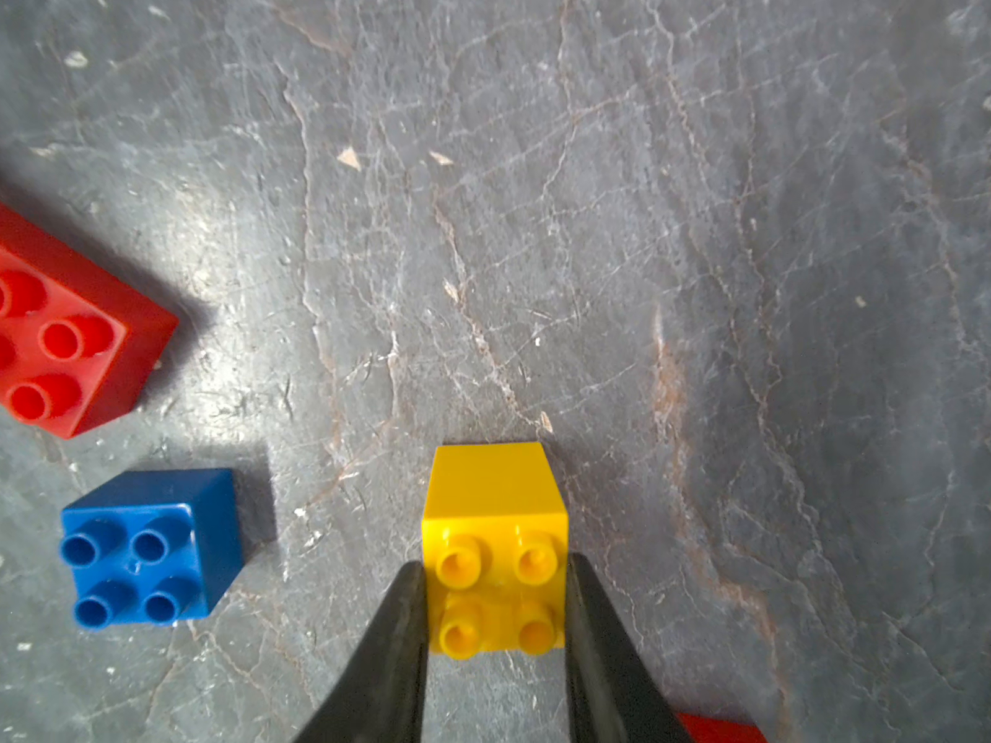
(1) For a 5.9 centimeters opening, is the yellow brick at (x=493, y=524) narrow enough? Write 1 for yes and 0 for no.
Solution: 1
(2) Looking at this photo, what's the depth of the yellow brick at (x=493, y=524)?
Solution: Approximately 8.9 centimeters.
